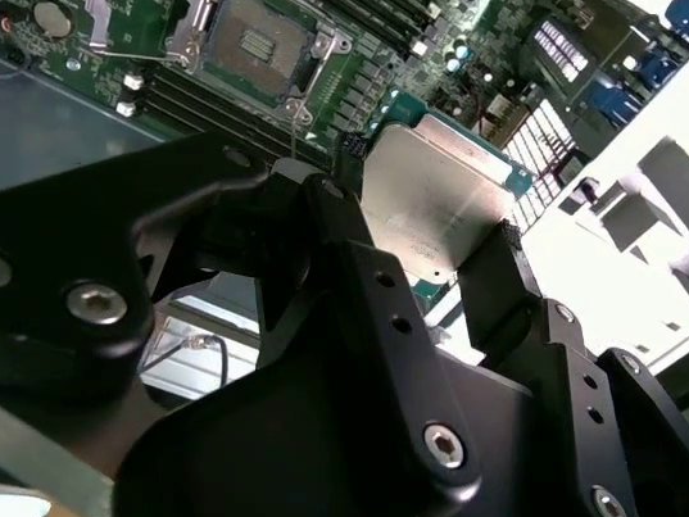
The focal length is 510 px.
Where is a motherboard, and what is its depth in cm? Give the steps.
Position in the image: (281, 69)
Endpoints: (54, 78), (525, 78)
Size in the image = 525 − 54 = 471 px
True size ≈ 31.3 cm
Distance = focal length × true size ÷ size in the image = 510 × 31.3 ÷ 471 = 33.9 cm
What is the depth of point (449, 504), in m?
0.064
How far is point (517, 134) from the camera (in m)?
0.321
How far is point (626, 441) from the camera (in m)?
0.115
